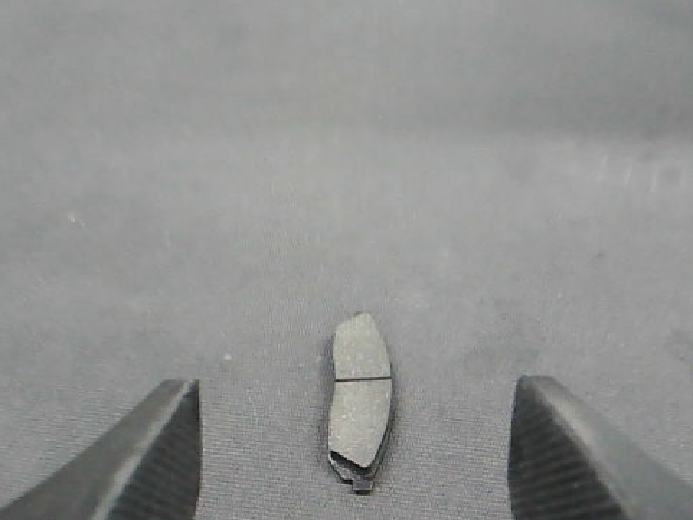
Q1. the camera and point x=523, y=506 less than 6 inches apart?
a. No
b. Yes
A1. b

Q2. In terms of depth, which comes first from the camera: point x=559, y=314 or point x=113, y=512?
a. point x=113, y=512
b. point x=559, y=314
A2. a

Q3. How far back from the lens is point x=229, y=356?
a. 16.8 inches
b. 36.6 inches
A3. a

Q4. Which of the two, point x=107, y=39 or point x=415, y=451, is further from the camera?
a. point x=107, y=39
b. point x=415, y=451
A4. a

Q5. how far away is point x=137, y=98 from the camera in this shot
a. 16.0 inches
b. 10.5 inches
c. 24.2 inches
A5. c

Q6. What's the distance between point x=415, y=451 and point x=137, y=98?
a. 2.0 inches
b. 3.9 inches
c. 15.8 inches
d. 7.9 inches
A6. c

